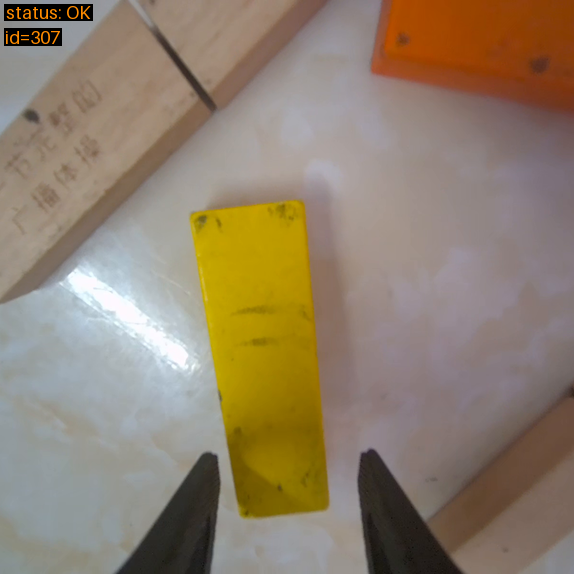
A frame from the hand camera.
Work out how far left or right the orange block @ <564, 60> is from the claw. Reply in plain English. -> The off-center distance of the orange block @ <564, 60> from the gripper centerline is 6.4 cm right.
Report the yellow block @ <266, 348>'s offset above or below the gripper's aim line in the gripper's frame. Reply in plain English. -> In the gripper's frame, the yellow block @ <266, 348> sits relative to its pointing line, up or down, at 3.6 cm up.
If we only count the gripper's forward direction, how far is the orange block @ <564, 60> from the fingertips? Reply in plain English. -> The orange block @ <564, 60> lies ahead of the gripper tips, along the gripper axis, by 2.6 cm.
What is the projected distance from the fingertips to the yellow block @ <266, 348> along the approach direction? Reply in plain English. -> The forward offset of the yellow block @ <266, 348> from the gripper's fingertips along the tool axis is 0.8 cm.
